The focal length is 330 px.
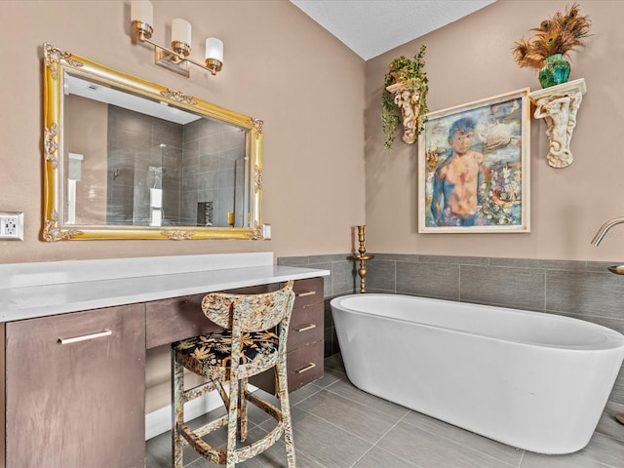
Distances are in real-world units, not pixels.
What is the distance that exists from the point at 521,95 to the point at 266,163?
1937 mm

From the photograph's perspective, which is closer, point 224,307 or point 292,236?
point 224,307

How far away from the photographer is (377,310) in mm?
2811

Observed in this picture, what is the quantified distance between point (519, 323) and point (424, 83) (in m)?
2.03

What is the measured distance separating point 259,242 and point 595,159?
2321 mm

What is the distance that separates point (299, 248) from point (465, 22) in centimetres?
231

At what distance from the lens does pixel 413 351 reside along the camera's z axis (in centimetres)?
198

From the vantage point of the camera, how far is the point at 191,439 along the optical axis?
4.66ft

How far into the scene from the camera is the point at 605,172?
217cm

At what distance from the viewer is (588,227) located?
2225mm

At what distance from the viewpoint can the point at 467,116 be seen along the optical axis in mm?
2707

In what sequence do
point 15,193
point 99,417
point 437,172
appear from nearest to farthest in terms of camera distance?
point 99,417 < point 15,193 < point 437,172

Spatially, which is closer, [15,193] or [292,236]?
[15,193]

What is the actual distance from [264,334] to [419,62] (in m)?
2.58

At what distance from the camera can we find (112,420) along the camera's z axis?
115cm

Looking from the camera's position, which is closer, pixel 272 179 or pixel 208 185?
pixel 208 185

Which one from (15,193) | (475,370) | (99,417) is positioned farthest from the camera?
(475,370)

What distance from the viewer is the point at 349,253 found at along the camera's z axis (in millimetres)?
3180

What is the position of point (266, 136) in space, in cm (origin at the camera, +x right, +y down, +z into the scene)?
(-33, -71, 242)

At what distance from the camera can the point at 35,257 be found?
1.43 meters

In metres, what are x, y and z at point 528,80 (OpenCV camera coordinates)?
(1.60, -1.13, 2.45)

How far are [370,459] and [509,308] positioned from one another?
154cm

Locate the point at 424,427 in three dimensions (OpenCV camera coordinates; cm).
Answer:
(64, 111, 190)
